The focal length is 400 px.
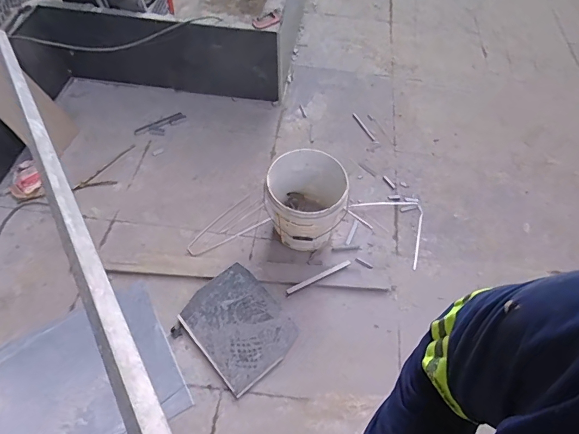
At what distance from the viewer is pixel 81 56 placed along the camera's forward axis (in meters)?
2.19

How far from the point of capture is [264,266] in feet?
5.50

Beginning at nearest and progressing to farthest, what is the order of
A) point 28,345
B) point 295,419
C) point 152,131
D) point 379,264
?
1. point 28,345
2. point 295,419
3. point 379,264
4. point 152,131

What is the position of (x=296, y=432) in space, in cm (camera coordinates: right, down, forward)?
(2.7, 71.8, 133.9)

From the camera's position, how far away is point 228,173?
6.380 feet

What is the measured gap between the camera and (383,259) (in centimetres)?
172.3

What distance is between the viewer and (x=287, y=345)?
1487 mm

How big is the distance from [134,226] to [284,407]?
103.1 cm

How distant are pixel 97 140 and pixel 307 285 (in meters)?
1.36

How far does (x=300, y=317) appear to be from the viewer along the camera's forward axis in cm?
154.1

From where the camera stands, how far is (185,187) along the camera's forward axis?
76.49 inches

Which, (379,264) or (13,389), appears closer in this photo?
(13,389)

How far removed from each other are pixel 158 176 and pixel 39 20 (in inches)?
38.13

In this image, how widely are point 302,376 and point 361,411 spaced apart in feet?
0.76

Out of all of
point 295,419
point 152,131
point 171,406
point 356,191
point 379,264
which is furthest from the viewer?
point 152,131

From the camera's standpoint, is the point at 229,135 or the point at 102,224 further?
the point at 229,135

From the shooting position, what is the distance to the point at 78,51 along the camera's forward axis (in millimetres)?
2182

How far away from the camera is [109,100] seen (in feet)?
7.40

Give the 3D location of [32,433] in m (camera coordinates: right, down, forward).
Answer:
(-0.633, 0.537, 1.031)

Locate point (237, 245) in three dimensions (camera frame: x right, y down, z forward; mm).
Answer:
(-222, 122, 1759)

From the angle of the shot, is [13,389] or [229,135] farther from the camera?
[229,135]

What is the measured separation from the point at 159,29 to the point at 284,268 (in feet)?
4.57

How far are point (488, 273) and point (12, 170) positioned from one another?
7.212ft
